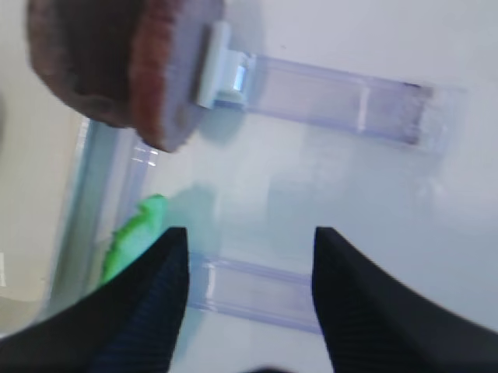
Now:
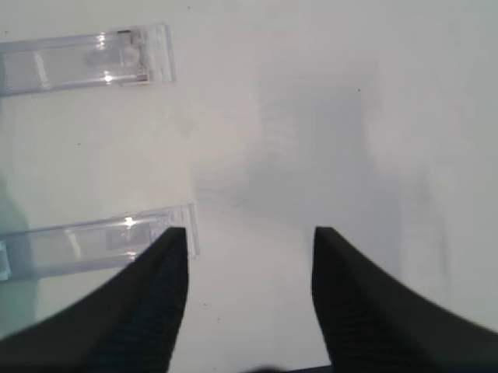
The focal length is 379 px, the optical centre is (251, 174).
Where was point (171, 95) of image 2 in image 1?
[433, 168]
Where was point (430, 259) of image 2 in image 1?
out of view
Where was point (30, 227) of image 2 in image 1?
[227, 256]
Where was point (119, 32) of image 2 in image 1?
[405, 84]
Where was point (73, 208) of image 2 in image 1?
[278, 253]
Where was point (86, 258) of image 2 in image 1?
[271, 309]
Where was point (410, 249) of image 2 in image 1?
out of view
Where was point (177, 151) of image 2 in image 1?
[413, 231]
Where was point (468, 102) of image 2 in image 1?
out of view
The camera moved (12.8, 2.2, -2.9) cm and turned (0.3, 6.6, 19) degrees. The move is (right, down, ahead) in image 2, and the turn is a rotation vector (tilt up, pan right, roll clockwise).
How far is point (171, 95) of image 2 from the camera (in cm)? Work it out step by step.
Match in image 1: (433, 168)
Lens distortion: small
Without the rotation = (433, 168) rotated by (-0.3, -6.6, -19) degrees = (372, 121)
Disparity in x = 372 − 171 = 201 px
Pixels from centre = 372 − 251 = 121 px
Depth = (focal length × move right − pixels from centre × move ahead) ÷ disparity = (379 × 12.8 − 121 × (-2.9)) ÷ 201 = (4851.2 − (-350.9)) ÷ 201 = 5202.1 ÷ 201 = 25.9 cm
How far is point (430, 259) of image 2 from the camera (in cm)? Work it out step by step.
Match in image 1: out of view, so can't triangulate
Depth ≈ 28.9 cm
